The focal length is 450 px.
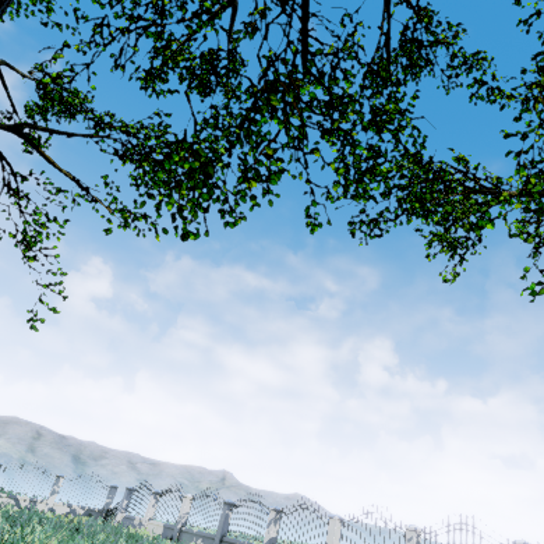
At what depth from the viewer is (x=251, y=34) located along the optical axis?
991cm

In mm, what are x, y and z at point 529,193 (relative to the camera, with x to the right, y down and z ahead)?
(5921, -1804, 9457)

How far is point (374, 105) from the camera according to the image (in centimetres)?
1821

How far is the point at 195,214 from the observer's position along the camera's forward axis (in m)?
11.0

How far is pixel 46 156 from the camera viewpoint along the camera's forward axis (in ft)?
73.9

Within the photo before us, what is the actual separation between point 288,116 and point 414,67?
1348 centimetres

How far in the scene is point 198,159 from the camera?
34.3ft

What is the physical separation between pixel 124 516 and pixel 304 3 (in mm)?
27157

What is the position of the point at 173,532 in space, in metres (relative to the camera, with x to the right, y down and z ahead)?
(-4.42, 12.37, 22.02)

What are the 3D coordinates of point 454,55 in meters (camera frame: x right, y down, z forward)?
(8.06, -9.47, 18.56)

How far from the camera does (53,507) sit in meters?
26.8

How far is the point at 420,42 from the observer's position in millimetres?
18280

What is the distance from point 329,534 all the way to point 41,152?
20.5m

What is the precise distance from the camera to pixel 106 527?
2100cm

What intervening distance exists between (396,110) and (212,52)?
33.3ft

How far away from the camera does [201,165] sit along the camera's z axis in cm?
1005
